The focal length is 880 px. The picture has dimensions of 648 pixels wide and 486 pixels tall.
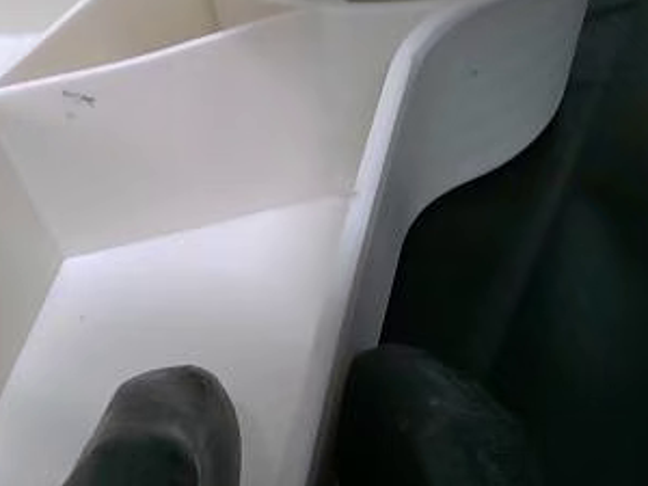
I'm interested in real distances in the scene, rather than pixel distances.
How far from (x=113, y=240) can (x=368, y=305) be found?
6.5cm

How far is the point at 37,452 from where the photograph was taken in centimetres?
12.6

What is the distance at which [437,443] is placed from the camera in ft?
0.238

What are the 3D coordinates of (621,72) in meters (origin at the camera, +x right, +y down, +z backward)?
(0.048, -0.028, -0.156)

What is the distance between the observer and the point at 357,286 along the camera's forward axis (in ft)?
0.315

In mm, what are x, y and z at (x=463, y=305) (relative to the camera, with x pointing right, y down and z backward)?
(20, 9, -129)

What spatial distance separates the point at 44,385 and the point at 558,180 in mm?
87

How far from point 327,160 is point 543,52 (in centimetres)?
3.4

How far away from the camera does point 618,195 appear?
0.458ft

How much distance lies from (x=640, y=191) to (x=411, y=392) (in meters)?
0.074

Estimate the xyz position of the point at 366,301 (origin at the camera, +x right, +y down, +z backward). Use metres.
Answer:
(0.005, 0.007, -0.102)

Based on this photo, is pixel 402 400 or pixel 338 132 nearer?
pixel 402 400

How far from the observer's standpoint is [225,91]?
13.2 cm

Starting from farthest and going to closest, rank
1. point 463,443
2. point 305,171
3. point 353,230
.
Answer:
point 305,171, point 353,230, point 463,443

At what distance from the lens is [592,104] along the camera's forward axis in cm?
15.3

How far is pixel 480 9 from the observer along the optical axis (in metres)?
0.114

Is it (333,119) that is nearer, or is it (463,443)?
(463,443)

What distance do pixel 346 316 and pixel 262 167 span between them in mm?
55

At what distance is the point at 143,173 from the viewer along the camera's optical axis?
0.142 meters

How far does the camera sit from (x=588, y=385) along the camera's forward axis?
0.119 meters

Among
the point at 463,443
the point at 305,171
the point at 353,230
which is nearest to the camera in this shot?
the point at 463,443

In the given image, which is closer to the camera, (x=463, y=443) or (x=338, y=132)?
(x=463, y=443)

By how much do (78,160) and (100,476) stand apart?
82 millimetres
